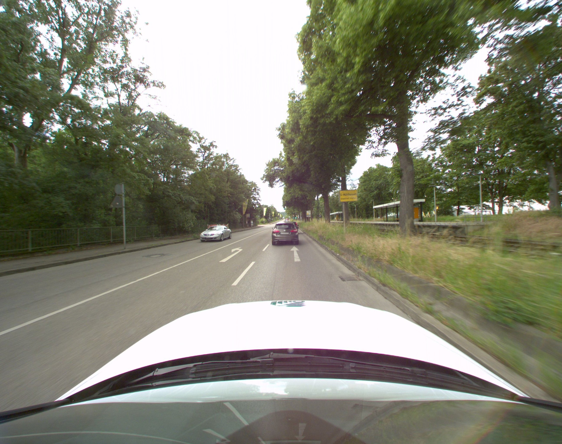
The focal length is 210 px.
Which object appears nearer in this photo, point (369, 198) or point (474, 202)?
point (474, 202)

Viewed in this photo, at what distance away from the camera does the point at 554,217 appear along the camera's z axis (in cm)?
1324

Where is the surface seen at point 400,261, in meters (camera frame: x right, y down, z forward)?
(2.62, 0.91, 4.79)

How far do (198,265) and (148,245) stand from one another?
7.97 meters

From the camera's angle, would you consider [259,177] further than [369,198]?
No

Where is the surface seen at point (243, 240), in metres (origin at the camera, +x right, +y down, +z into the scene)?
(-3.35, 1.62, 17.11)

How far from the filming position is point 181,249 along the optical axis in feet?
41.0

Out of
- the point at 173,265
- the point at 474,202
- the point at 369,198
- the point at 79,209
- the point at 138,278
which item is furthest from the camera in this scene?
the point at 369,198

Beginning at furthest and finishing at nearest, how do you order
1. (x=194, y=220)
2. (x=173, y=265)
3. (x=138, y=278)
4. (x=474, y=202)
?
(x=474, y=202) → (x=194, y=220) → (x=173, y=265) → (x=138, y=278)

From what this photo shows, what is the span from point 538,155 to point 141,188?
2634 centimetres

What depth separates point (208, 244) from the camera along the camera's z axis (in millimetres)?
15071

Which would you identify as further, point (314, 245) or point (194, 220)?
point (194, 220)

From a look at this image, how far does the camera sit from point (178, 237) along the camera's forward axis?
2115 centimetres

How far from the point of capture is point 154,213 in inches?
788

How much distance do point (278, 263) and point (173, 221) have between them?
17.0 metres

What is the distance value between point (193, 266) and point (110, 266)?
10.5 ft

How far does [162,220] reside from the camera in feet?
80.2

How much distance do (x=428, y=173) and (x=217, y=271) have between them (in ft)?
110

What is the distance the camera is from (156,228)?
61.2 ft

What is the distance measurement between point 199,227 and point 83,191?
15.0m

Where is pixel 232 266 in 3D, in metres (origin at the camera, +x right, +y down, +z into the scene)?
(-1.81, 1.57, 7.27)

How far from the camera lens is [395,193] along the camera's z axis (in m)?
41.9

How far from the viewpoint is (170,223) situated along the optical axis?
20.3 m
